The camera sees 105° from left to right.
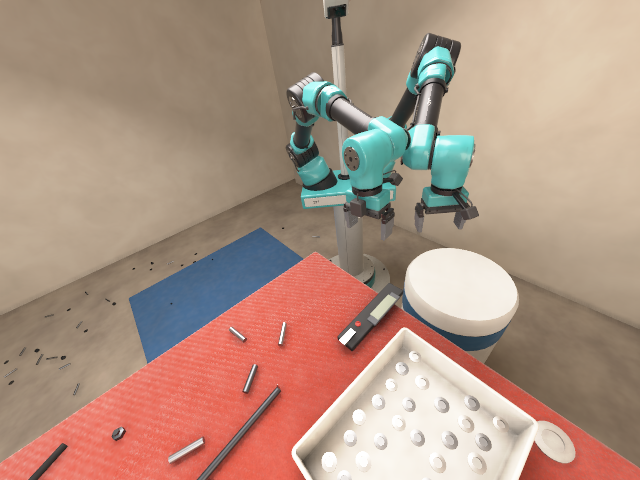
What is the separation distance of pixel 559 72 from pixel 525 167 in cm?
44.0

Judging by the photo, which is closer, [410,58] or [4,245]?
[410,58]

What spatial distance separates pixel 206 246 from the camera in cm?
243.6

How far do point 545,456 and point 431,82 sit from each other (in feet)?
2.732

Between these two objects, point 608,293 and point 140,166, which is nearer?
point 608,293

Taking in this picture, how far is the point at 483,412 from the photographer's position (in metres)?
0.527

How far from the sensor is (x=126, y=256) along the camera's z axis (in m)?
2.468

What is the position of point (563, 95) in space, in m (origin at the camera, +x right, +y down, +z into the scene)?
(1.114, -0.661, 1.128)

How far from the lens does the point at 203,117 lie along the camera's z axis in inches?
95.35

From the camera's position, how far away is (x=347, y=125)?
607mm

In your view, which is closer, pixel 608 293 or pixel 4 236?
pixel 608 293

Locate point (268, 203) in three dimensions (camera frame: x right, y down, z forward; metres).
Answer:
(-0.621, -0.440, 2.972)

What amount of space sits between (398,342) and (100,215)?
271.8 cm

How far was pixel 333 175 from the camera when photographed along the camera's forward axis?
4.249 feet

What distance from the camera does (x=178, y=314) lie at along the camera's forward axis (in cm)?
179.5

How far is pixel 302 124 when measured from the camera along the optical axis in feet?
2.809

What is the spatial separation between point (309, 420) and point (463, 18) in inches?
72.82

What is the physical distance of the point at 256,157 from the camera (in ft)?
9.685

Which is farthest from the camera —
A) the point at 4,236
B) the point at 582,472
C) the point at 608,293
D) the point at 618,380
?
the point at 4,236

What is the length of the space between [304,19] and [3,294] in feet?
10.785

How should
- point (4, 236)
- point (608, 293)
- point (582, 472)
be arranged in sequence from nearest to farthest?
point (582, 472), point (608, 293), point (4, 236)

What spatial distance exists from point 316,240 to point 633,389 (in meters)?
1.996

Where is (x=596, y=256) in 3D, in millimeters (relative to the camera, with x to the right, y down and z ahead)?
(1481, 88, 1321)
